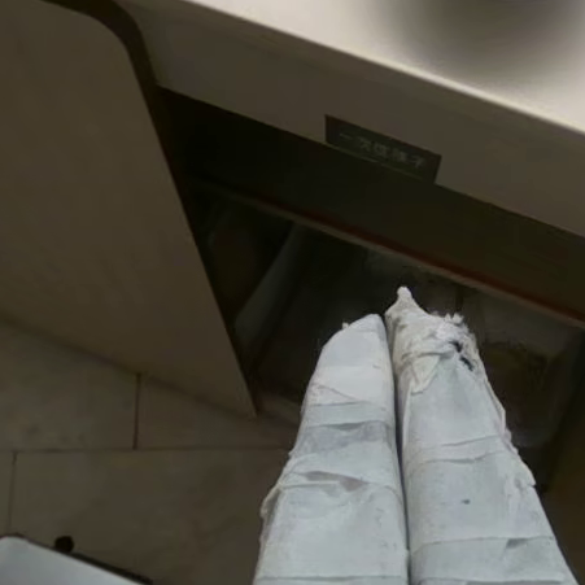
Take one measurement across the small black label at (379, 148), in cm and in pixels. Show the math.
Physical span ≈ 7.0 cm
Edge pixels: (324, 129), (438, 170)
Span in the image = √((438 − 324)² + (170 − 129)²) = 121 px
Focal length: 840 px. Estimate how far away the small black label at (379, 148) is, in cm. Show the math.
Depth = focal length × physical span ÷ span in the image = 840 × 7.0 ÷ 121 = 48.6 cm
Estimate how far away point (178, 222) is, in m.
0.637
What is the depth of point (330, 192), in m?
0.855
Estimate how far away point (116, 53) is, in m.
0.454
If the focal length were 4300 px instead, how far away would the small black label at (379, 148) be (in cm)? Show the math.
Depth = focal length × physical span ÷ span in the image = 4300 × 7.0 ÷ 121 = 248.8 cm
